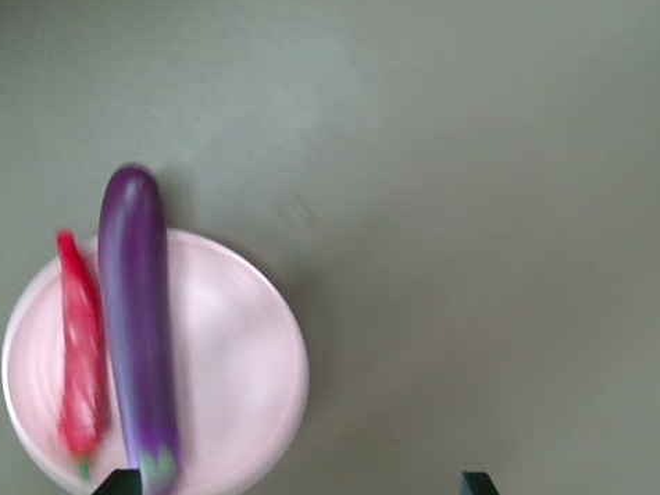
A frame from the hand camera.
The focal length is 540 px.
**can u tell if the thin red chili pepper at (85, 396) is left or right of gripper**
left

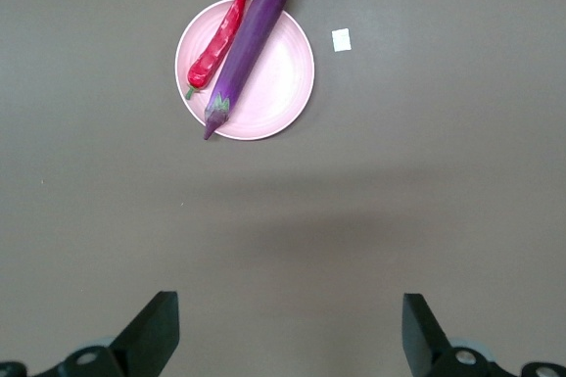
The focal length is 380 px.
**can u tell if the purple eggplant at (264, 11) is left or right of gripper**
left

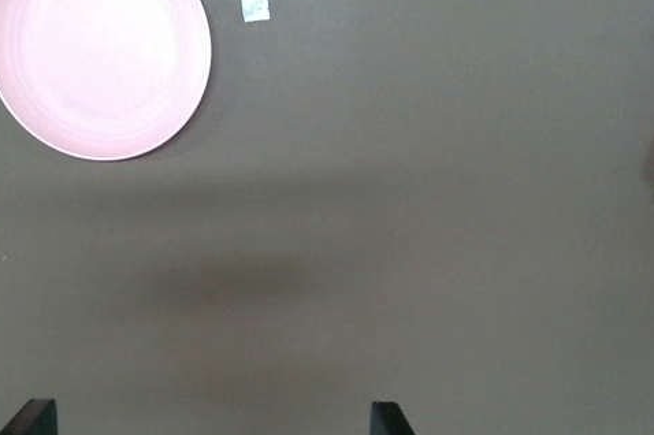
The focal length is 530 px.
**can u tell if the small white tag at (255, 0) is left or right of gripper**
right

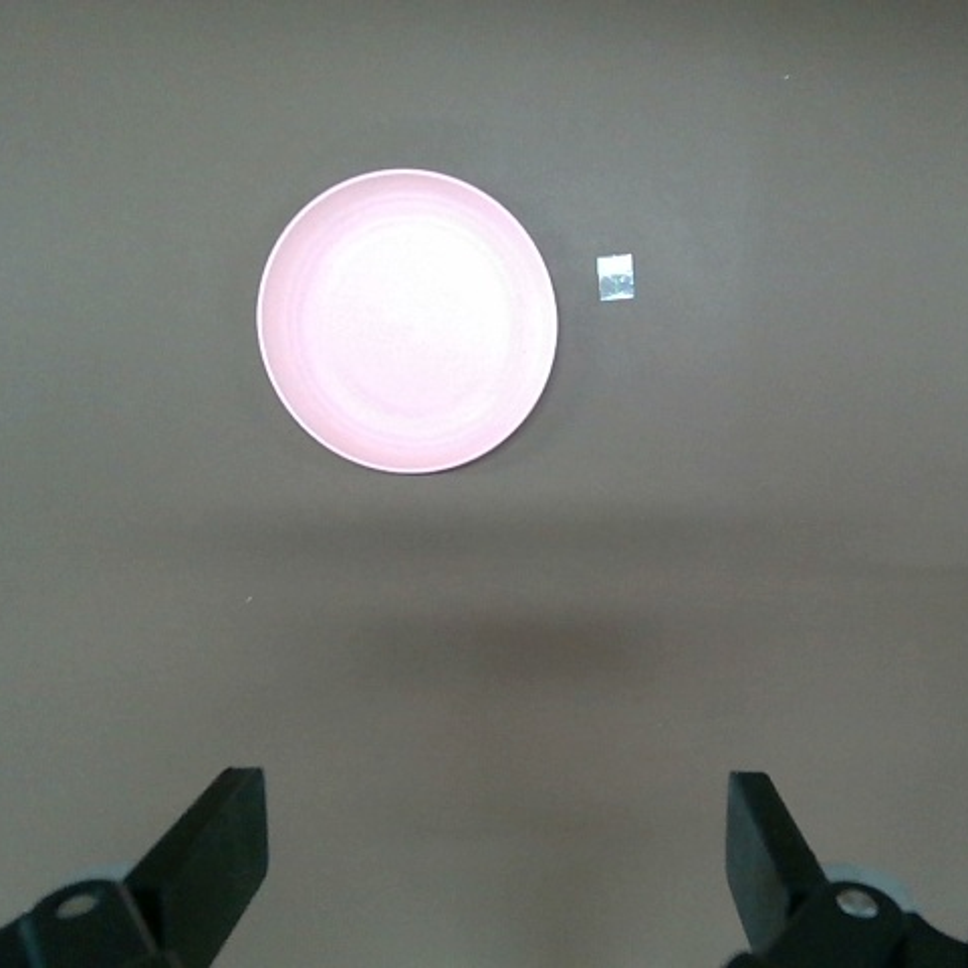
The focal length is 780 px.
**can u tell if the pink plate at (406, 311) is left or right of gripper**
left

